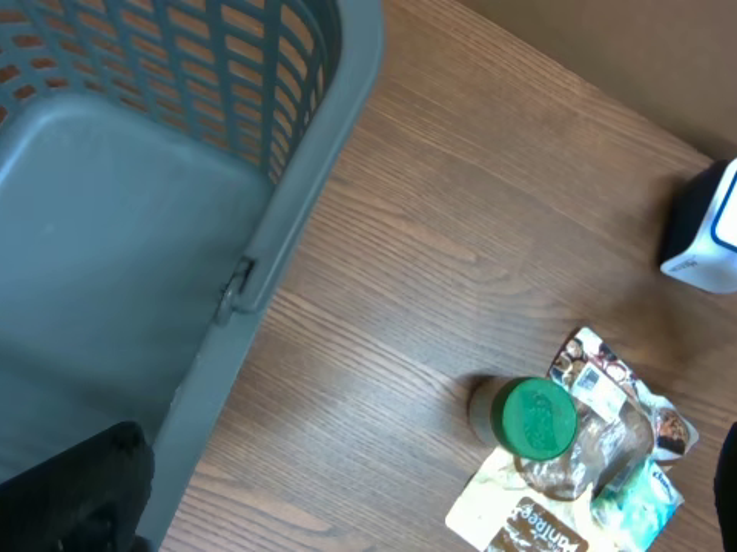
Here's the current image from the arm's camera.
more distant of point column 192, row 98 / point column 673, row 74 = point column 673, row 74
more distant of point column 571, row 183 / point column 258, row 376 = point column 571, row 183
Distance (point column 364, row 488, point column 343, row 184) = 285 millimeters
point column 343, row 184 observed depth = 494 millimeters
camera range to point column 364, row 488 = 446 millimeters
point column 355, row 325 camera range = 471 millimeters
